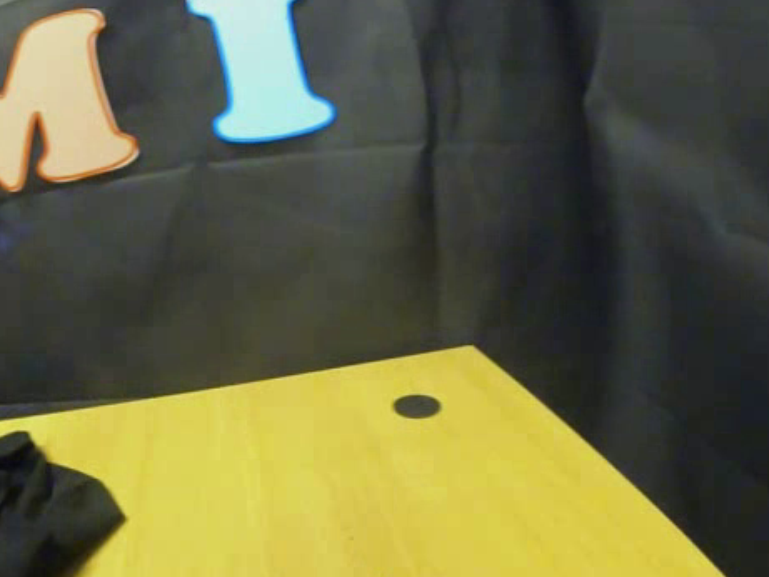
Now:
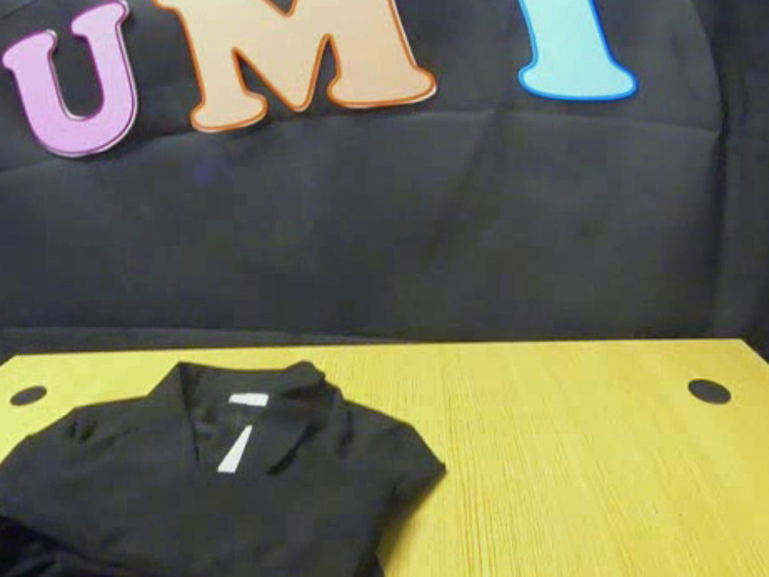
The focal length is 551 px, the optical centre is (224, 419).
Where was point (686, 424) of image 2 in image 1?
[381, 443]
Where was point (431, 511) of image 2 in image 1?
[104, 556]
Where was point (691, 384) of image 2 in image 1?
[397, 402]
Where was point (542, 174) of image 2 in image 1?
[242, 219]
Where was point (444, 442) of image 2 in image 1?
[131, 492]
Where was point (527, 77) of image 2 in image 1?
[223, 125]
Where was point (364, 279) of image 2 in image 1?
[89, 342]
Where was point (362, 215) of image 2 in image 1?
[79, 283]
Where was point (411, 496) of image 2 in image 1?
[82, 545]
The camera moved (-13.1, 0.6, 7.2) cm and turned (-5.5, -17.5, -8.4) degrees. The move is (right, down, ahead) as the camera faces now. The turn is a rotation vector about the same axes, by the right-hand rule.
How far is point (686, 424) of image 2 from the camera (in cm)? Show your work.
Same point in image 1: (381, 443)
Lens distortion: too large to triangulate
Depth by eye ~ 39.1 cm
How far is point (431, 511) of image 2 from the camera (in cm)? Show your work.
Same point in image 1: (104, 556)
Lens distortion: too large to triangulate
Depth by eye ~ 38.2 cm
